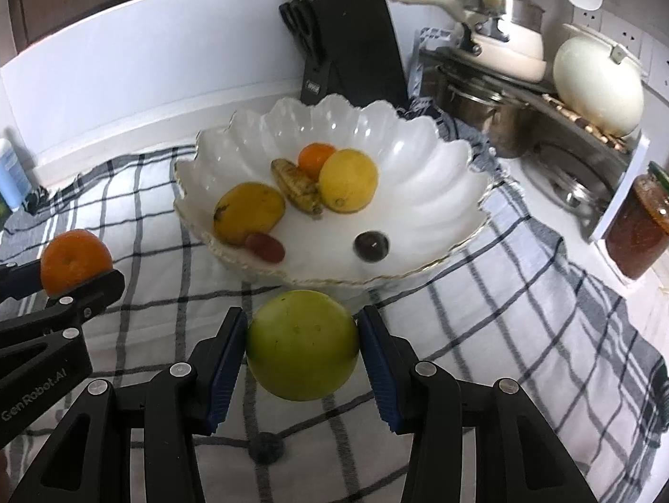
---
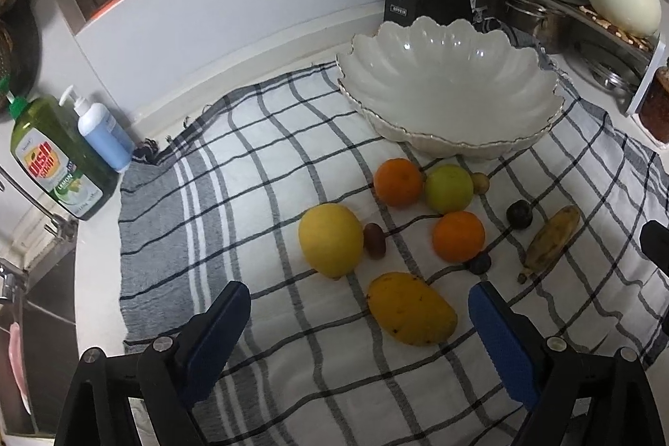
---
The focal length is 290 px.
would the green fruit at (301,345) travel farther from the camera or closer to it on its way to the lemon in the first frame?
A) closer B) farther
B)
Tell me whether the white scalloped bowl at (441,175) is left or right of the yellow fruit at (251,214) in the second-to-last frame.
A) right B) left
A)
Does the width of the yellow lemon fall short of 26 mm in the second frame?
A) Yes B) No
B)
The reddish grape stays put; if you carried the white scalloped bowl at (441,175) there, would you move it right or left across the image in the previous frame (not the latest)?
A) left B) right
A)
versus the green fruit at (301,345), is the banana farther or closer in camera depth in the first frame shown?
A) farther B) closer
A)
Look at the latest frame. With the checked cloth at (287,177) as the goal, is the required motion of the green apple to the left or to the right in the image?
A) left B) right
A)
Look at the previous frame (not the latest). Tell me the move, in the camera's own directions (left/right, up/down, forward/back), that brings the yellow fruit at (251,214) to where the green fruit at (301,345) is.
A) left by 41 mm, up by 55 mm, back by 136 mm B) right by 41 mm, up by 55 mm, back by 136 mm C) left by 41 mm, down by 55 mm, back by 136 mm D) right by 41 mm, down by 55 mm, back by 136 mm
D)
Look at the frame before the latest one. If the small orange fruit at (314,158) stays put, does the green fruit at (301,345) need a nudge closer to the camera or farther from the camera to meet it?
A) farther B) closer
A)
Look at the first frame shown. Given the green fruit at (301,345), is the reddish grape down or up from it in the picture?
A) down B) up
B)
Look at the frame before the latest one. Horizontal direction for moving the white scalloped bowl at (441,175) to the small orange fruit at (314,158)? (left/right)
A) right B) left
B)
